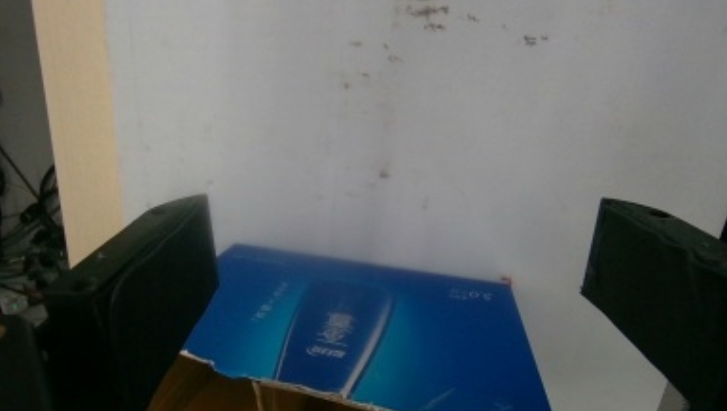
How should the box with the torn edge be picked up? Grip its sides gently, avoiding the tear
Looking at this photo, what's the depth of the spot at pixel (353, 108)? 322 millimetres
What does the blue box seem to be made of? Printed cardboard
Find the distance between the carton at (375, 332) and the camera. 261 millimetres
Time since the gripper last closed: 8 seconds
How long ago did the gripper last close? The gripper last closed 8 seconds ago.
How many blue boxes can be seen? One
